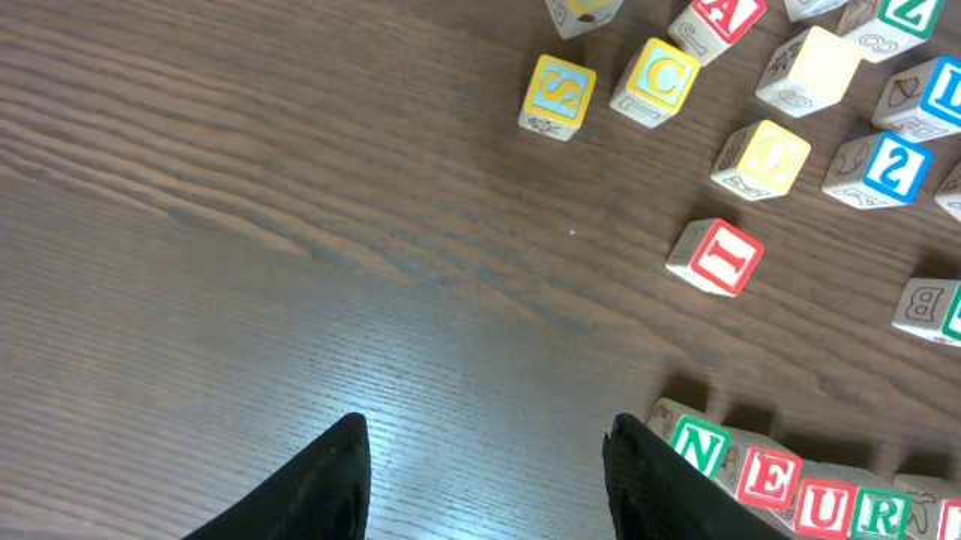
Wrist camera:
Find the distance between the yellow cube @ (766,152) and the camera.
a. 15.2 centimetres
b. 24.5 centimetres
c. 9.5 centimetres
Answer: b
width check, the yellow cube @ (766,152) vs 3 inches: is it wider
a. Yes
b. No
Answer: b
